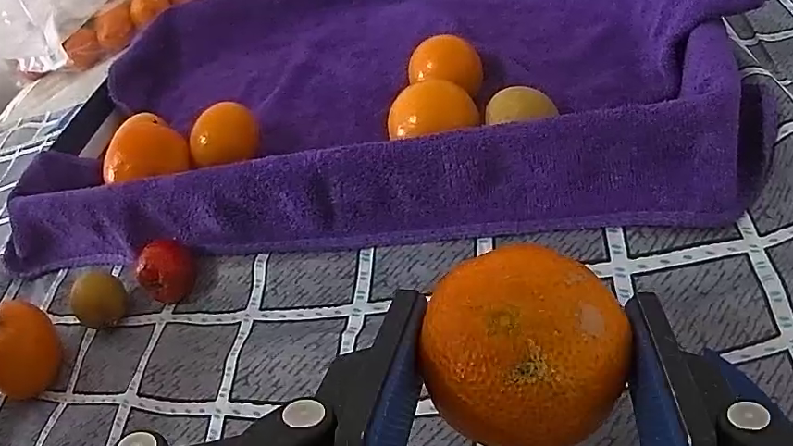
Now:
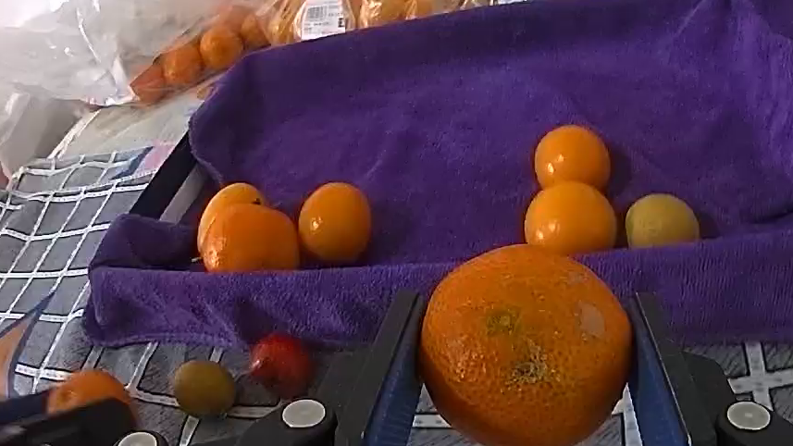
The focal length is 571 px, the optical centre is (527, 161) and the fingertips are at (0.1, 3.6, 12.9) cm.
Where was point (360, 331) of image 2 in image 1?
[235, 233]
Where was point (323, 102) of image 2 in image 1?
[235, 46]
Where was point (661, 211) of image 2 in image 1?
[517, 100]
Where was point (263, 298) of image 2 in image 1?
[148, 204]
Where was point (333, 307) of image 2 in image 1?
[207, 206]
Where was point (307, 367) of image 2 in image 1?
[189, 272]
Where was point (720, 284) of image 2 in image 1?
[570, 162]
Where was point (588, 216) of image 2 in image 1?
[448, 110]
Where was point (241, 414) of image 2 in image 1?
[132, 323]
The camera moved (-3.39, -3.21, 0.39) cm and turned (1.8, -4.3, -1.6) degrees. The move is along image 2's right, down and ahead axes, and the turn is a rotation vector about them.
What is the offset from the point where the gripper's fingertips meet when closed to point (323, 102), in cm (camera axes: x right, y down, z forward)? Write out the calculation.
Same point in image 1: (235, 46)
Lens distortion: too large to triangulate
Estimated depth ≈ 34.7 cm
Right of the camera ≈ -13.0 cm
Down from the camera ≈ -3.8 cm
From the fingertips = (right, down, depth) - fingertips = (-13.0, -3.8, 34.7) - (0.1, 3.6, 12.9) = (-13.1, -7.4, 21.8) cm
Between the fingers? no
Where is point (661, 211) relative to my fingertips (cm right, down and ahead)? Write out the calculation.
Same point in image 1: (517, 100)
Lens distortion: small
Without the rotation = (517, 100) rotated by (-1.8, 4.3, 1.6) degrees = (561, 118)
Disparity in x = 561 - 661 = -100 px
Pixels from centre = 561 - 527 = 34 px
Depth = (focal length · move right - pixels from centre · move ahead) / disparity = (571 · (-3.39) - 34 · 0.39) / (-100) = (-1935.69 - 13.26) / (-100) = -1948.95 / (-100) = 19.5 cm
Right of the camera = (x - centre x) · depth / focal length = (661 - 527) · 19.5 / 571 = 4.6 cm
Down from the camera = (y - centre y) · depth / focal length = (211 - 161) · 19.5 / 571 = 1.7 cm
From the fingertips = (right, down, depth) - fingertips = (4.6, 1.7, 19.5) - (0.1, 3.6, 12.9) = (4.5, -1.9, 6.6) cm
Between the fingers? no
